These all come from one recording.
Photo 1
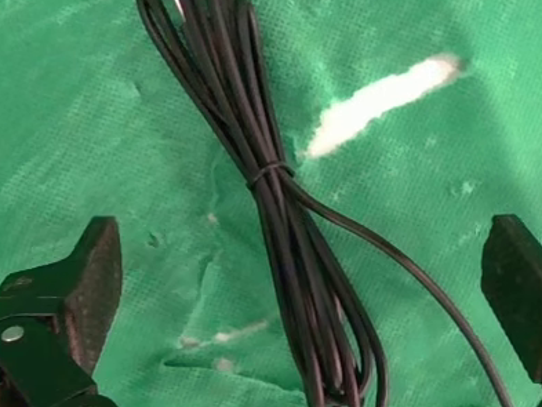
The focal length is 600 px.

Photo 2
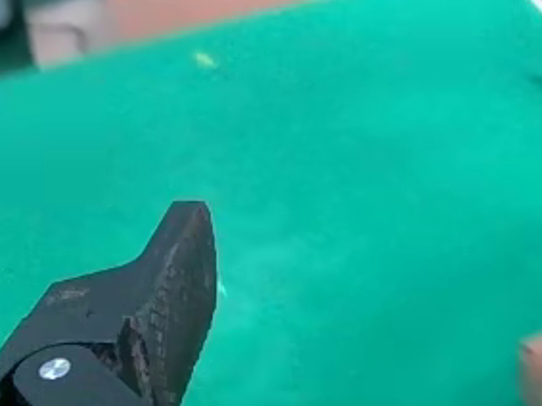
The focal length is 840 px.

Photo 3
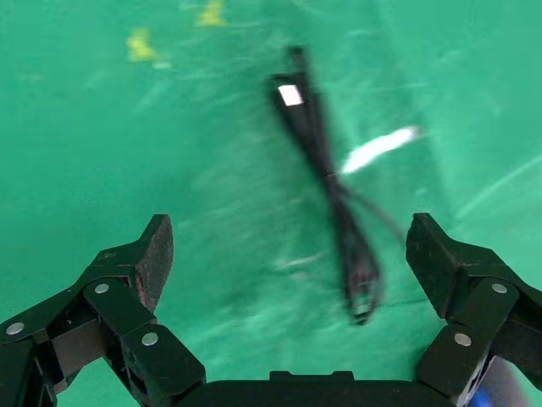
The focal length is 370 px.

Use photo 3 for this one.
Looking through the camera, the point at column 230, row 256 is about 8.3 in away.
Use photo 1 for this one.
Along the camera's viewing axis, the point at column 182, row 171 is 6.6 in out.
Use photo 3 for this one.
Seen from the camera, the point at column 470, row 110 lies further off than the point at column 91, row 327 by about 5.0 in.
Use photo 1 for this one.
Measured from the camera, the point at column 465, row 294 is 6.9 in away.
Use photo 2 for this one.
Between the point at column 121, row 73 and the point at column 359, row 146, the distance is 9.2 in.
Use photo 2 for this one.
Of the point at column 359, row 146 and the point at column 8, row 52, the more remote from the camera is the point at column 8, row 52.
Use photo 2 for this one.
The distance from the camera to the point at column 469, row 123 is 23.9 in.
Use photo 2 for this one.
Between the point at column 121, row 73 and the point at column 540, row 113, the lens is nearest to the point at column 540, row 113.
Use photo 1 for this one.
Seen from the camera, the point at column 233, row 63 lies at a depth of 6.1 in.
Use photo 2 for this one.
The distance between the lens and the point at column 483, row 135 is 23.5 in.
